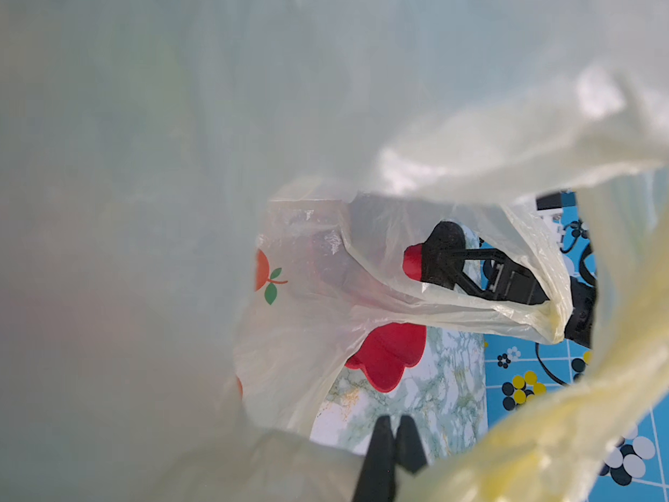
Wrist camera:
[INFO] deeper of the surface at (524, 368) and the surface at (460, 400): the surface at (524, 368)
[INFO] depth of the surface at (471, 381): 73 cm
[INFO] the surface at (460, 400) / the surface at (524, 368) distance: 23 cm
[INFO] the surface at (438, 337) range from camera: 64 cm
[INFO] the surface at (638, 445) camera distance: 62 cm
